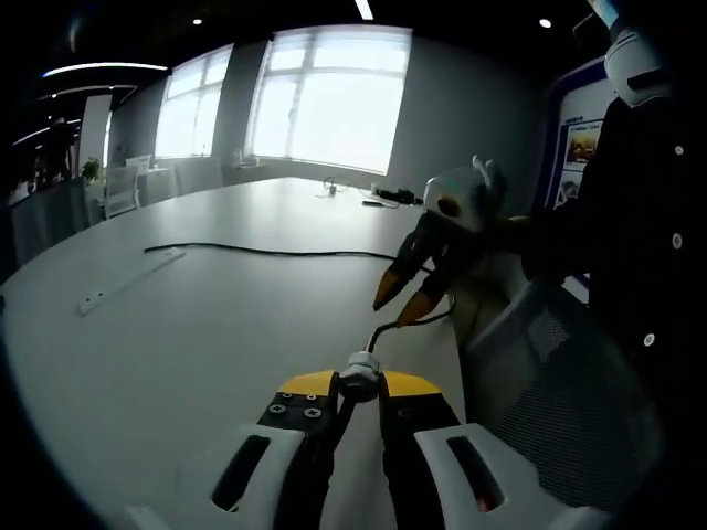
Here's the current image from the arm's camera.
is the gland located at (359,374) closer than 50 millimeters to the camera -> no
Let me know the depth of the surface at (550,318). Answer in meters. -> 0.209 meters
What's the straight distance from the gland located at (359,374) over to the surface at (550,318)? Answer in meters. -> 0.257 meters
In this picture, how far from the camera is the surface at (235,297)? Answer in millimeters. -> 344 millimeters
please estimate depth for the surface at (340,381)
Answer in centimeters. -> 10.7 centimeters
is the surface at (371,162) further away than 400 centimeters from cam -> no
